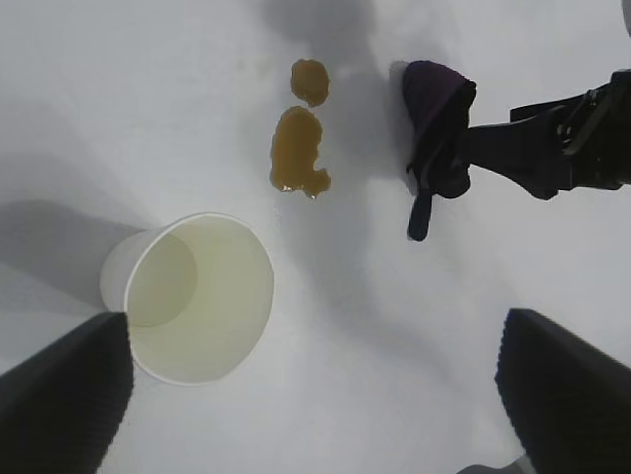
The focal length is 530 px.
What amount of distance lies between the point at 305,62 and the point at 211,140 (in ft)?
0.266

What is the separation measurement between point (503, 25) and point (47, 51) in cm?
34.2

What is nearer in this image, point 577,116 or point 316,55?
point 577,116

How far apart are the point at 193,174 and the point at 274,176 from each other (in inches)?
1.99

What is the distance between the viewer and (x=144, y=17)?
26.9cm

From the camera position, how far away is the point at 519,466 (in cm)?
48.1

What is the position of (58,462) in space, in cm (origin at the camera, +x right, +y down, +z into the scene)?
(-4.4, 3.9, 9.3)

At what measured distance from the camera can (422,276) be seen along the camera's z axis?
1.296 feet

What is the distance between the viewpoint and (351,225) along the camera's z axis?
35.4 cm

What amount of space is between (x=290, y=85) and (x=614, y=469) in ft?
0.908

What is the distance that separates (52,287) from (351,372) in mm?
195

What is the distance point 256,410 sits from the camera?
12.53 inches

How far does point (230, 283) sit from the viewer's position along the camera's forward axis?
0.264 m

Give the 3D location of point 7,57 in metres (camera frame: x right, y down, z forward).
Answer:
(-0.136, -0.080, 0.236)

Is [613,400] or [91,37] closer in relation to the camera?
[613,400]

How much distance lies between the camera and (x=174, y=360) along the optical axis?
23.2 cm

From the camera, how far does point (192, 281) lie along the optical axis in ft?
0.945

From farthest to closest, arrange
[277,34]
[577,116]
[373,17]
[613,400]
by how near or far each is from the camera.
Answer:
[373,17] > [277,34] > [577,116] > [613,400]

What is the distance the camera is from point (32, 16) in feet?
0.791

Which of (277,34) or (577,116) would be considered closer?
(577,116)

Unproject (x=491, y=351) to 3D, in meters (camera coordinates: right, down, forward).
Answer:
(0.148, 0.096, 0.448)

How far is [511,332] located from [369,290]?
0.248m

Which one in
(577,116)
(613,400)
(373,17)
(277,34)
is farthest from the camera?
(373,17)
